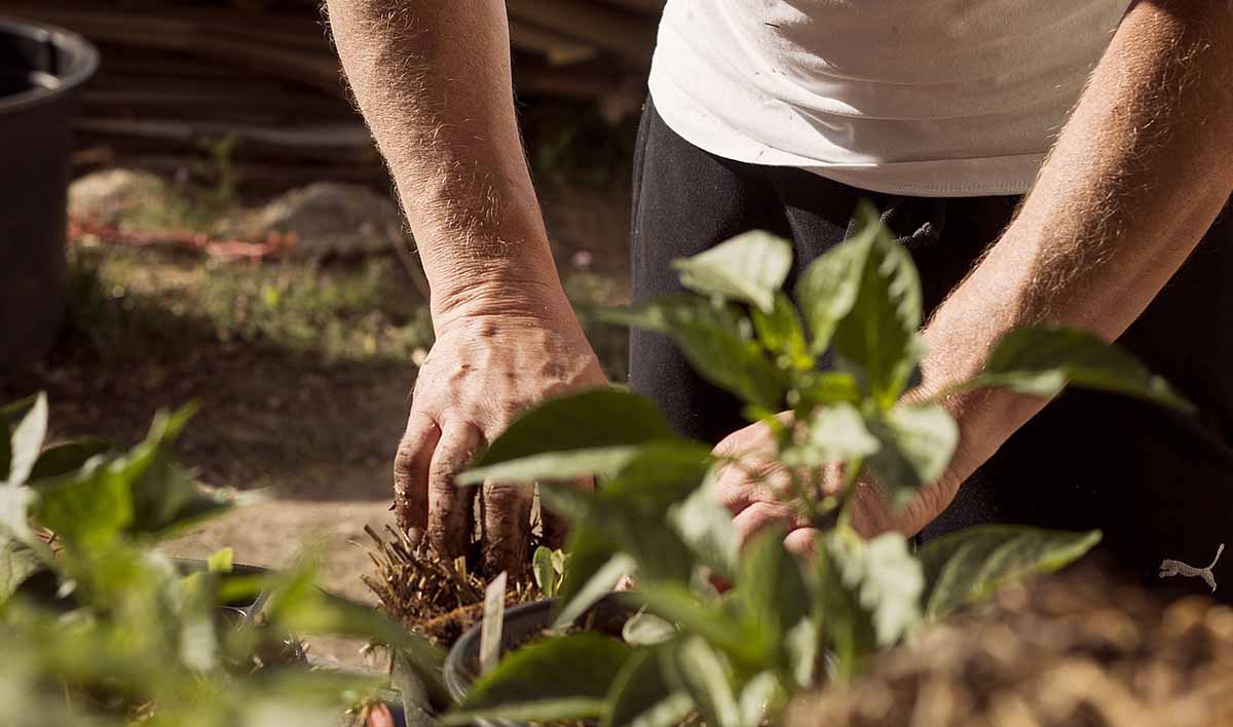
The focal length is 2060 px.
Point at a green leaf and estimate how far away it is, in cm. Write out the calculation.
Position in the image: (1071, 365)
Edge pixels: (992, 355), (1194, 407)
Span in the image = sqrt((1194 - 992)^2 + (407 - 355)^2) = 209 px
Actual span ≈ 9.0 cm
Distance = focal length * actual span / span in the image = 2060 * 9.0 / 209 = 88.7 cm
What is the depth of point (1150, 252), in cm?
131.6
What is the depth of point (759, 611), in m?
0.874
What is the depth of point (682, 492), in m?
0.908
